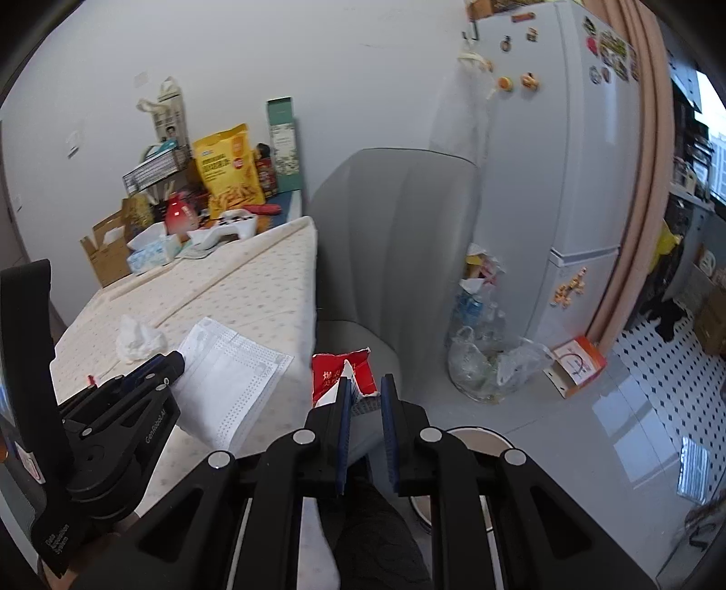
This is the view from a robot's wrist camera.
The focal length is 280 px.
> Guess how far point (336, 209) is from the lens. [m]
0.666 metres.
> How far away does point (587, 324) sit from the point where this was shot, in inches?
39.3 inches.
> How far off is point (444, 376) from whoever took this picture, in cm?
111.9 centimetres.
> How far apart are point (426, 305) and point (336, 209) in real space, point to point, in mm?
360 millimetres.
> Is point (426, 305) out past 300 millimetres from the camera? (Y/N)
Y.
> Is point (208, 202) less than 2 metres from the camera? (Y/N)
Y.
